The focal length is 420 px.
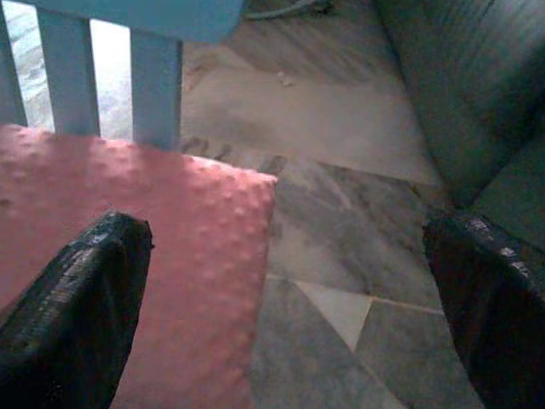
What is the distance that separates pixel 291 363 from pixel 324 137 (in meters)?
0.518

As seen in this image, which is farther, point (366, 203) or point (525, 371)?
point (366, 203)

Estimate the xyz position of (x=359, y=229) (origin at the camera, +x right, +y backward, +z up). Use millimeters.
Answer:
(170, -827, -50)

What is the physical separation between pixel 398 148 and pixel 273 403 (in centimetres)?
62.3

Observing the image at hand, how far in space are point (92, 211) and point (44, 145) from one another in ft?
0.296

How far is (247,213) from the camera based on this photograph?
379 millimetres

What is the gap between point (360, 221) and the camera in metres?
0.839

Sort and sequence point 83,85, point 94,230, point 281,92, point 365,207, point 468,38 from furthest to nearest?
1. point 281,92
2. point 365,207
3. point 468,38
4. point 83,85
5. point 94,230

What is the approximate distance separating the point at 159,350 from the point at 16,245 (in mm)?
132

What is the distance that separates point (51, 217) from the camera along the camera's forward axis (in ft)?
1.041

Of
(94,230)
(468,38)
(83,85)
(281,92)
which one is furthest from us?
(281,92)

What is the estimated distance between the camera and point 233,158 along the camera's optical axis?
2.913 feet

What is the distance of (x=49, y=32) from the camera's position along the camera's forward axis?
362 mm

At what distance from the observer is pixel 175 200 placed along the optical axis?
1.162 feet

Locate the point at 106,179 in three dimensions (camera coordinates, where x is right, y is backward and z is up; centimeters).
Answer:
(-14.0, -34.6, 2.1)

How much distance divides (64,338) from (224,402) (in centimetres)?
27.4

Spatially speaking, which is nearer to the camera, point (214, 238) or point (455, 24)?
point (214, 238)

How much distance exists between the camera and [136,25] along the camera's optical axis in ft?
1.109

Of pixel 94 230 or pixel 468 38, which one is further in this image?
pixel 468 38

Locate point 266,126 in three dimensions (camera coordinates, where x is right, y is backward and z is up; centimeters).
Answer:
(-1.6, -96.2, 18.0)

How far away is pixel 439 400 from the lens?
2.117ft

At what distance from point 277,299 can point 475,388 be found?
2.115ft

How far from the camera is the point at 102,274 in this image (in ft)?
0.234
